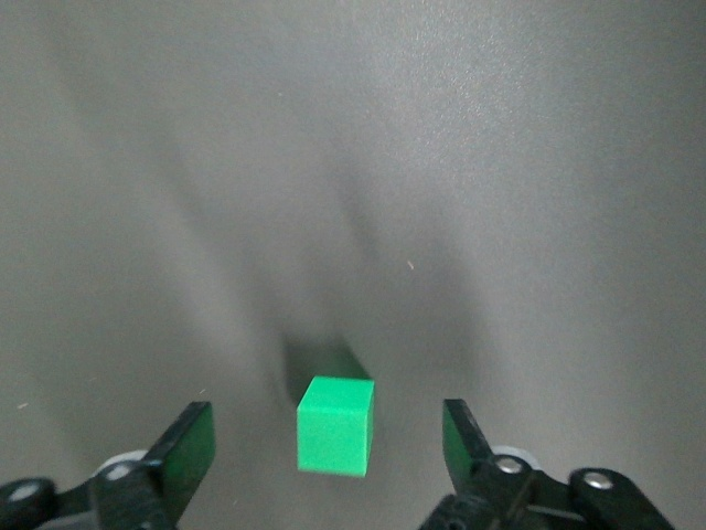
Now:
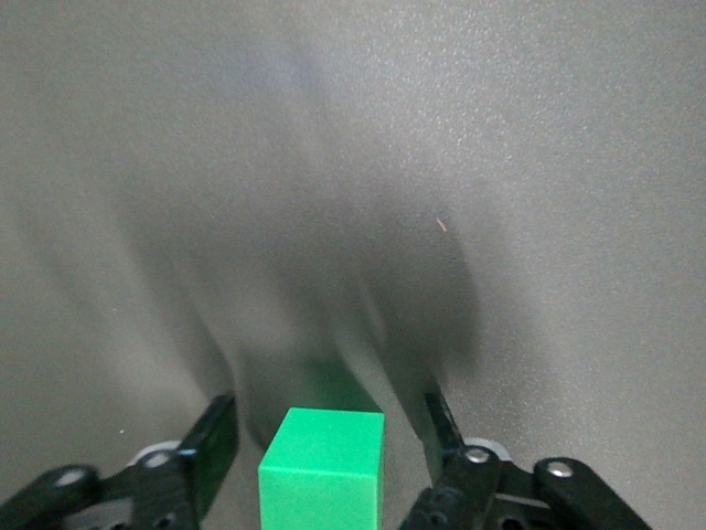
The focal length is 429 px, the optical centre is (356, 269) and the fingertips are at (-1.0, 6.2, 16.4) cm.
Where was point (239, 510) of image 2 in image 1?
[279, 443]
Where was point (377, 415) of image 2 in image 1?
[370, 382]
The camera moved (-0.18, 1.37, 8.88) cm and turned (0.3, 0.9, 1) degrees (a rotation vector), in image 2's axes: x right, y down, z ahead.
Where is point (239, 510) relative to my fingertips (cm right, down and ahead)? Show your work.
Match in image 1: (279, 443)
Lens distortion: small
Without the rotation = (279, 443) rotated by (-0.3, -0.9, -1) degrees = (275, 448)
Disparity in y = 448 - 510 = -62 px
Pixels from centre = 448 - 269 = 179 px
Depth = (focal length * move down - pixels from centre * move ahead) / disparity = (429 * 1.37 - 179 * 8.88) / (-62) = (587.73 - 1589.52) / (-62) = -1001.79 / (-62) = 16.2 cm
Right of the camera = (x - centre x) * depth / focal length = (239 - 356) * 16.2 / 429 = -4.4 cm
Down from the camera = (y - centre y) * depth / focal length = (510 - 269) * 16.2 / 429 = 9.1 cm
Offset = (right, down, depth) - fingertips = (-4.4, 9.1, 16.2) - (-1.0, 6.2, 16.4) = (-3.4, 2.9, -0.2) cm
Between the fingers? no
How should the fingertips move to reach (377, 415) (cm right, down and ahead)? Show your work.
Match in image 1: (370, 382)
Lens distortion: small
Without the rotation = (370, 382) rotated by (-0.3, -0.9, -1) degrees = (365, 384)
Disparity in y = 384 - 415 = -31 px
Pixels from centre = 384 - 269 = 115 px
Depth = (focal length * move down - pixels from centre * move ahead) / disparity = (429 * 1.37 - 115 * 8.88) / (-31) = (587.73 - 1021.2) / (-31) = -433.47 / (-31) = 14.0 cm
Right of the camera = (x - centre x) * depth / focal length = (377 - 356) * 14.0 / 429 = 0.7 cm
Down from the camera = (y - centre y) * depth / focal length = (415 - 269) * 14.0 / 429 = 4.8 cm
Offset = (right, down, depth) - fingertips = (0.7, 4.8, 14.0) - (-1.0, 6.2, 16.4) = (1.7, -1.4, -2.4) cm
Between the fingers? maybe
